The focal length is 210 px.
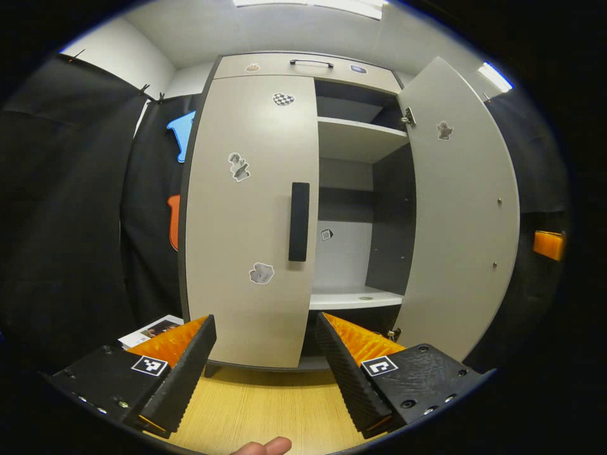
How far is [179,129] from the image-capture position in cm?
70.8

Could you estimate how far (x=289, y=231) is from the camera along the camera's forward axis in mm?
353

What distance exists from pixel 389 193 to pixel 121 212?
42.61 inches

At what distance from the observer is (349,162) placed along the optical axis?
25.03 inches

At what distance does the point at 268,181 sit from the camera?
1.134 ft

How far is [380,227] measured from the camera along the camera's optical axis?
59.5cm

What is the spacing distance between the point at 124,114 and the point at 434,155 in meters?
1.162

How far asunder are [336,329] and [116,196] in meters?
0.965

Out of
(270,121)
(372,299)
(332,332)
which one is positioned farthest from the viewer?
(372,299)

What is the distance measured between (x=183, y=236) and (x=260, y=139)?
0.254 metres

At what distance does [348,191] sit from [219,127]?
1.464ft

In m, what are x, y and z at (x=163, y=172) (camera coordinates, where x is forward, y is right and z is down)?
(0.698, -0.601, -0.284)

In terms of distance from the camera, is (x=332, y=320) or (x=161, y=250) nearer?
(x=332, y=320)

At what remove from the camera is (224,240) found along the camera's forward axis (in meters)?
0.341

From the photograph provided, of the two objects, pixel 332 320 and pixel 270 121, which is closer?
pixel 332 320

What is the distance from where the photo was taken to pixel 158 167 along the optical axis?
2.269ft

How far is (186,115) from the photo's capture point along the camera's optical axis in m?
0.709

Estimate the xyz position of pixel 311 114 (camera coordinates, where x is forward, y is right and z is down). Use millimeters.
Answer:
(351, 25, -258)

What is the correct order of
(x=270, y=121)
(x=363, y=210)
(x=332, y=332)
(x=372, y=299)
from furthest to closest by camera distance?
(x=363, y=210)
(x=372, y=299)
(x=270, y=121)
(x=332, y=332)

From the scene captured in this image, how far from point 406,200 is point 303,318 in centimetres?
38.9

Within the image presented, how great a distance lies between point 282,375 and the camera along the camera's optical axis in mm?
437

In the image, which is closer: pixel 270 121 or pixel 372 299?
pixel 270 121

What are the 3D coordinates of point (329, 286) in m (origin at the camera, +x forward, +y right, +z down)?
(0.640, 0.089, 0.220)
